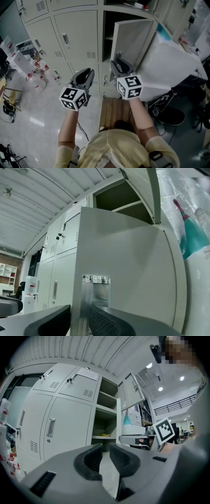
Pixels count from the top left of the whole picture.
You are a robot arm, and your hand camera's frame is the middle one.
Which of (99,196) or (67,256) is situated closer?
(67,256)

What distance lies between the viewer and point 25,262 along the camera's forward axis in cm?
252.3

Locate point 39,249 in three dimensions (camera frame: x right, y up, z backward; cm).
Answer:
(-275.4, 23.6, -255.1)

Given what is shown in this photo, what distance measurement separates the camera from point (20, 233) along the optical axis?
5.804 feet

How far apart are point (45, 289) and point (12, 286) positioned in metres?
4.618

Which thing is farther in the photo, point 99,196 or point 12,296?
point 12,296

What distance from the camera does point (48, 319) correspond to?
38mm

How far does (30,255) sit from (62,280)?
172.30 inches

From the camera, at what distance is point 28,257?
2.715 meters

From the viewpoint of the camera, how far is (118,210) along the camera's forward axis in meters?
0.434

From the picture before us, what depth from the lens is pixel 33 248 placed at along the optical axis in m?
2.430

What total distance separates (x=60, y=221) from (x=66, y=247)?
0.363m

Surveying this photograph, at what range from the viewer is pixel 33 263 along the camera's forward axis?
2.515 metres

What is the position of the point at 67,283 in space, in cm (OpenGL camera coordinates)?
(-17.7, -14.8, -31.8)

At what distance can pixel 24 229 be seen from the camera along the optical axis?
1.742 metres

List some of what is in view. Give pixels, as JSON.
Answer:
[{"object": "metal handle", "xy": [91, 304]}]

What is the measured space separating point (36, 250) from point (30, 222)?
5.233 feet

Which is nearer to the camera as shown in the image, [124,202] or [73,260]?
[73,260]
